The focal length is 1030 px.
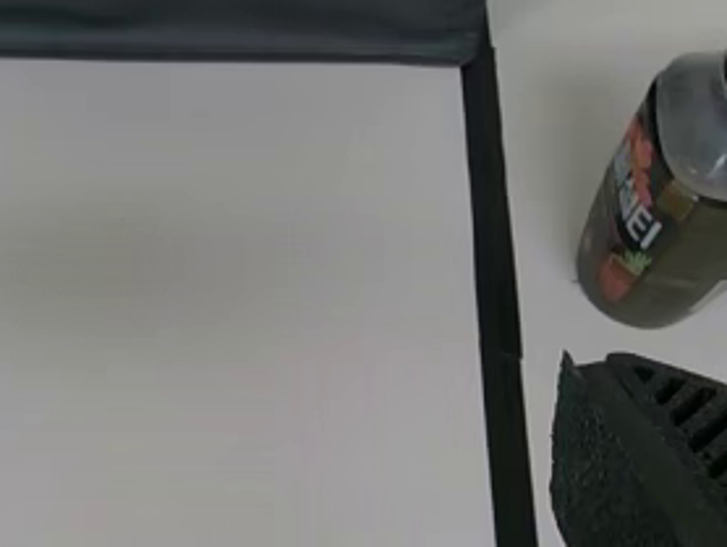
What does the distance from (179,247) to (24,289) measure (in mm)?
76

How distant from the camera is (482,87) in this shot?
1.818 ft

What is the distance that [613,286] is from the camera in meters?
0.47

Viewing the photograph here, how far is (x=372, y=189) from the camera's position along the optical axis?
0.52 meters

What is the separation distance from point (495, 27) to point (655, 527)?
1.680ft

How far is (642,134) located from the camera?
0.42 meters

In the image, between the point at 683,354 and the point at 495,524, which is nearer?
the point at 495,524

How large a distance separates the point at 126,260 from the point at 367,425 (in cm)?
13.9

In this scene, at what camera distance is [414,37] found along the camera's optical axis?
55.0 cm

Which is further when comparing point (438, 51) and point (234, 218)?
point (438, 51)

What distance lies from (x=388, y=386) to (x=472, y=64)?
0.631ft

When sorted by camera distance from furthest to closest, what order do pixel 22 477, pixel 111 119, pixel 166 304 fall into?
pixel 111 119 > pixel 166 304 > pixel 22 477

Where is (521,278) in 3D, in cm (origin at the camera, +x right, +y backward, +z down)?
(7.5, -50.2, 0.3)

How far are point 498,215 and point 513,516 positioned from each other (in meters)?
0.15

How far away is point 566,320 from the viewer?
49.4cm

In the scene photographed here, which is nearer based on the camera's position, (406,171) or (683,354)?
(683,354)

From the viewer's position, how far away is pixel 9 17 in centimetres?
52.3

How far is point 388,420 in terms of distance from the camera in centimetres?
46.1

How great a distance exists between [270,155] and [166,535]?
0.20m

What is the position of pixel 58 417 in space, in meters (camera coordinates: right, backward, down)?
(-0.136, -0.446, 0.064)

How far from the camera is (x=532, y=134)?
1.782 feet

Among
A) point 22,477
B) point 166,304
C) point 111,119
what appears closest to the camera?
point 22,477

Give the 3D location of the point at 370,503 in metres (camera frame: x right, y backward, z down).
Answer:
(0.002, -0.442, 0.100)
